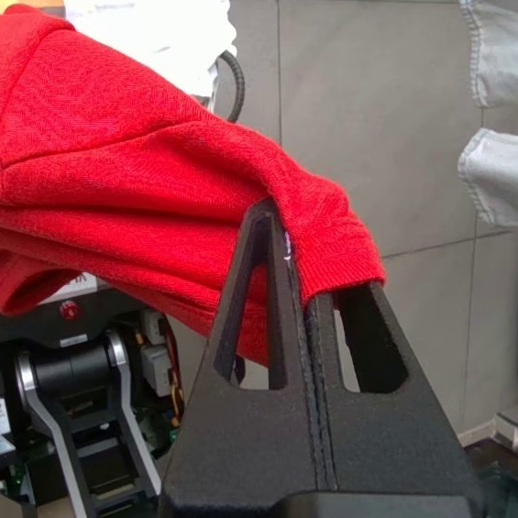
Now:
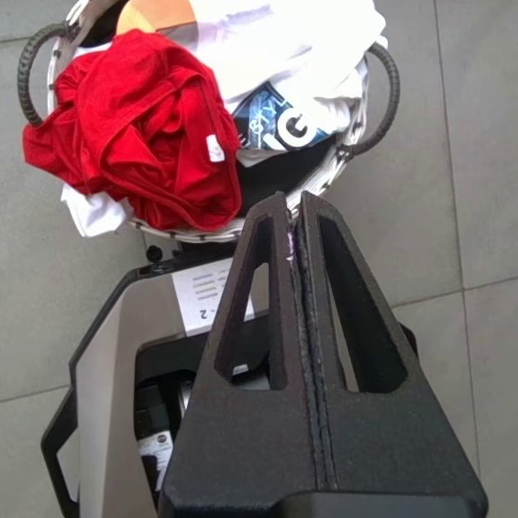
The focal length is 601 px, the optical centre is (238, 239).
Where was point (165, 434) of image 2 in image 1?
[0, 402]
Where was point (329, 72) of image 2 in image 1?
[184, 71]
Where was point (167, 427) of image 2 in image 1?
[2, 395]
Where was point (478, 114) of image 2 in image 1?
[307, 122]
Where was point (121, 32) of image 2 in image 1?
out of view
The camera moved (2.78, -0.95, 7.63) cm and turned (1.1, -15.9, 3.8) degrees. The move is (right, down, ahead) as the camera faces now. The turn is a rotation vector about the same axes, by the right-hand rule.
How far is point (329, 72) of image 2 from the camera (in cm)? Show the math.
Same point in image 1: (184, 71)
Lens distortion: small
Without the rotation = (184, 71) rotated by (-1.1, 15.9, -3.8) degrees = (341, 80)
Parallax in x = 341 - 329 = 12 px
Pixels from centre = 341 - 238 = 103 px
Depth = (focal length × move right - pixels from centre × move ahead) / parallax = (601 × 2.78 - 103 × 7.63) / 12 = (1670.78 - 785.89) / 12 = 884.89 / 12 = 73.7 cm
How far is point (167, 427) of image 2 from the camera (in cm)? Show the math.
Same point in image 1: (2, 395)
Lens distortion: small
Without the rotation = (2, 395) rotated by (-1.1, 15.9, -3.8) degrees = (189, 406)
Parallax in x = 189 - 167 = 22 px
Pixels from centre = 189 - 238 = -49 px
Depth = (focal length × move right - pixels from centre × move ahead) / parallax = (601 × 2.78 - (-49) × 7.63) / 22 = (1670.78 - (-373.87)) / 22 = 2044.65 / 22 = 92.9 cm
